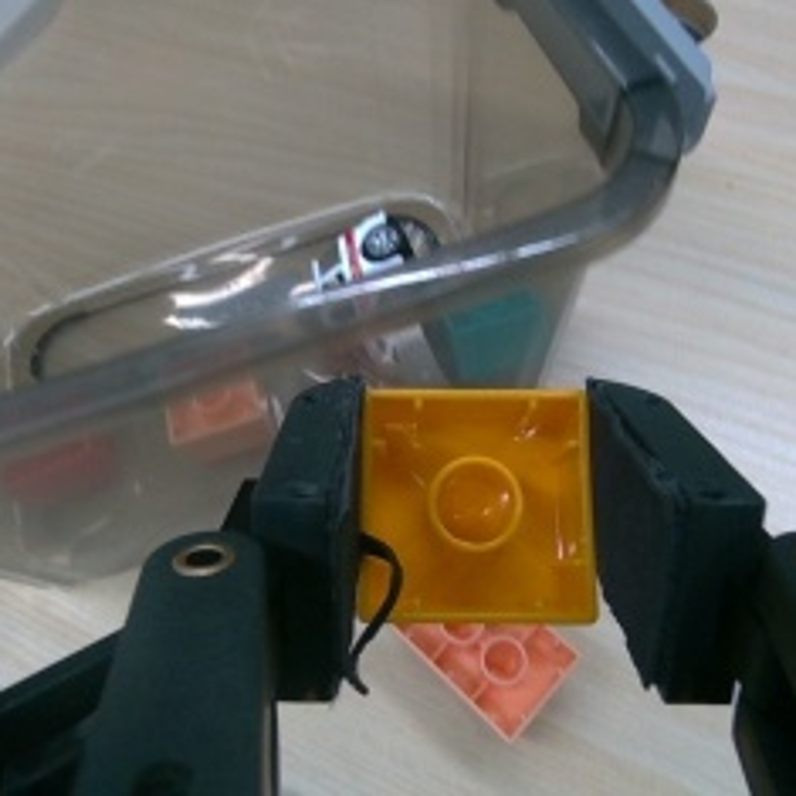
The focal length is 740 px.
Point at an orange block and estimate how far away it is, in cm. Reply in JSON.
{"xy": [475, 452], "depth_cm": 10.7}
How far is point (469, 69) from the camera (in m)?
0.252
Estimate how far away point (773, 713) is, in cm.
6.8
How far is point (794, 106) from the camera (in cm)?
33.0
